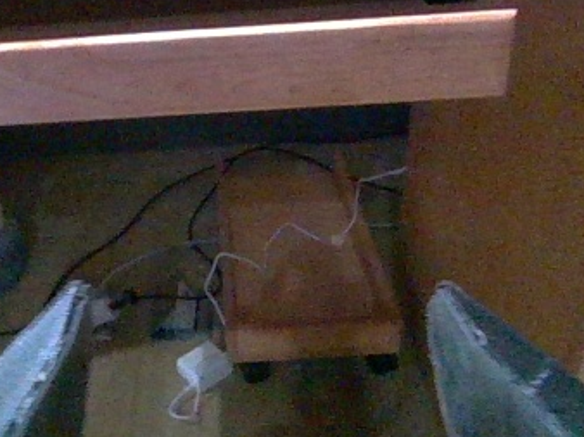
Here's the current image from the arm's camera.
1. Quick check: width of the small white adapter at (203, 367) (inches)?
2.9 in
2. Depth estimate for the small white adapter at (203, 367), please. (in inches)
40.0 in
